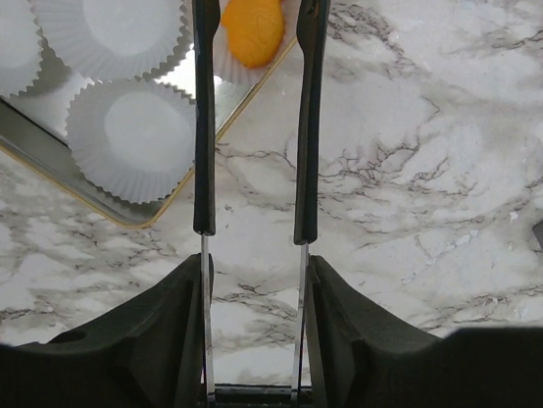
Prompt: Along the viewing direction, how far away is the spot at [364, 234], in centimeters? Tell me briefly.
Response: Approximately 29.5cm.

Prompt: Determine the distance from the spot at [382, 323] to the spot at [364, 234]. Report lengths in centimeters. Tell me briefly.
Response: Estimated: 22.0cm.

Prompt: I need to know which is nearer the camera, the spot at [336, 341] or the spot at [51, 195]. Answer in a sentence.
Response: The closer one is the spot at [336, 341].

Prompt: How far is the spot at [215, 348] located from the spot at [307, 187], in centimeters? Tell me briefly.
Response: ~24.3cm

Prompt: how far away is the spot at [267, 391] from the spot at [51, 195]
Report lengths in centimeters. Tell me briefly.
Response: Best guess: 24.4cm.

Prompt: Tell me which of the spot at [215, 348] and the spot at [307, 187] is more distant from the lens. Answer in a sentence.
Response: The more distant is the spot at [215, 348].

